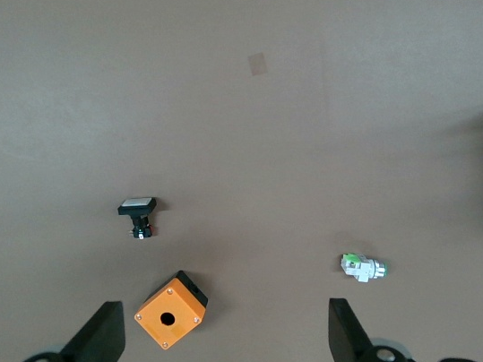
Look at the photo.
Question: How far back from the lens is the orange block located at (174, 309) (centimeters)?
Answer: The orange block located at (174, 309) sits about 49.8 cm away.

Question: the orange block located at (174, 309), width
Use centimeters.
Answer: I'd say 9.7 cm.

